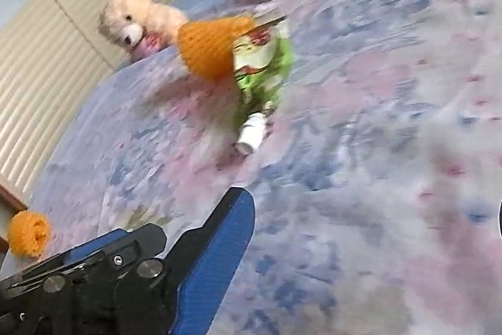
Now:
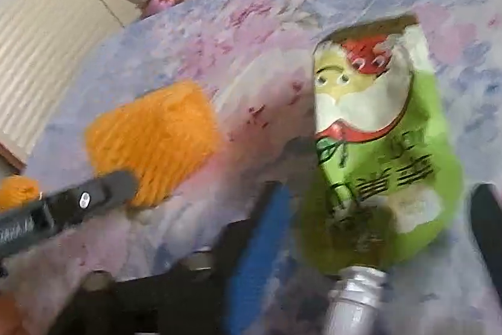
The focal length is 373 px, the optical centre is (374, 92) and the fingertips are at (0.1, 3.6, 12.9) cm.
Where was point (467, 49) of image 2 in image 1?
[399, 86]
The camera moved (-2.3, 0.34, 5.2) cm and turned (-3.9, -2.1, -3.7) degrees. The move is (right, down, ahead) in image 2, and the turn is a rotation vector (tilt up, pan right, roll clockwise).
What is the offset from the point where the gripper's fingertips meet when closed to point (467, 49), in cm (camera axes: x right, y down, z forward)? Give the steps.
Match in image 1: (399, 86)
Lens distortion: small
Corrected for the turn = (399, 86) rotated by (3.9, 2.1, 3.7) degrees = (414, 63)
Parallax in x = 414 - 467 = -53 px
Pixels from centre = 414 - 374 = 40 px
Depth = (focal length * move right - pixels from centre * move ahead) / parallax = (373 * (-2.3) - 40 * 5.2) / (-53) = (-857.9 - 208) / (-53) = -1065.9 / (-53) = 20.1 cm
Right of the camera = (x - centre x) * depth / focal length = (467 - 374) * 20.1 / 373 = 5.0 cm
Down from the camera = (y - centre y) * depth / focal length = (49 - 92) * 20.1 / 373 = -2.3 cm
From the fingertips = (right, down, depth) - fingertips = (5.0, -2.3, 20.1) - (0.1, 3.6, 12.9) = (4.9, -5.9, 7.2) cm
Would closing now pinch that exact spot? no
